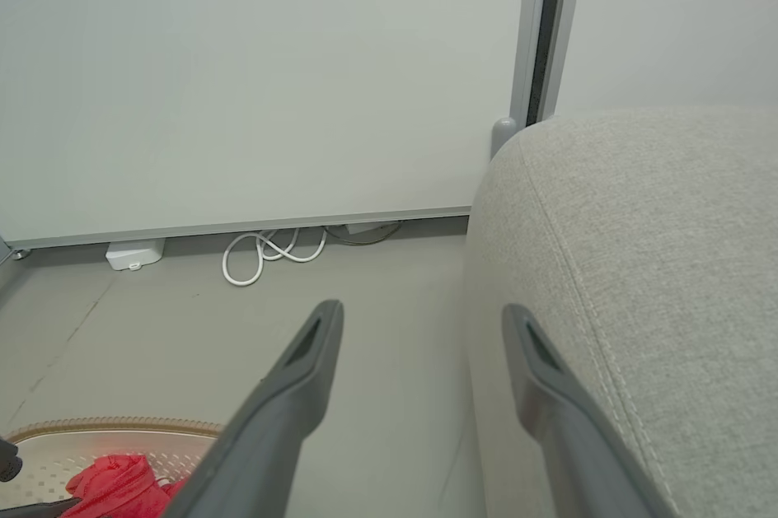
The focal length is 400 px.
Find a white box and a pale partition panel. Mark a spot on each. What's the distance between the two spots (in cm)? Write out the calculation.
White box: pixel (133, 254), depth: about 76.3 cm
Pale partition panel: pixel (231, 107), depth: about 59.4 cm
Offset across the image: about 33.7 cm
Depth offset = 76.3 - 59.4 = 16.9 cm
Total distance = sqrt(offset across the image^2 + depth offset^2) = sqrt(33.7^2 + 16.9^2) = 37.7 cm
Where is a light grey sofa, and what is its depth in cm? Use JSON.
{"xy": [766, 288], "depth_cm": 18.2}
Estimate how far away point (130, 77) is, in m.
0.553
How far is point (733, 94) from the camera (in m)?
0.623
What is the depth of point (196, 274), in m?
0.753
